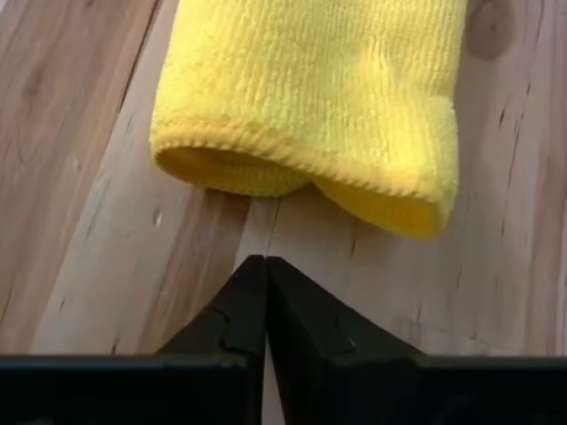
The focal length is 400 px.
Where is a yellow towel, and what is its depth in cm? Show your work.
Pixel: (310, 74)
Endpoints: (157, 94), (453, 110)
Apparent size = sqrt((453 - 157)^2 + (110 - 94)^2) = 296 px
True size ≈ 7.2 cm
Distance from the camera = focal length * true size / apparent size = 400 * 7.2 / 296 = 9.7 cm
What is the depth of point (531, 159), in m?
0.130
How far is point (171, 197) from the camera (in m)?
0.113
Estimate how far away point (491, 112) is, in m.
0.132
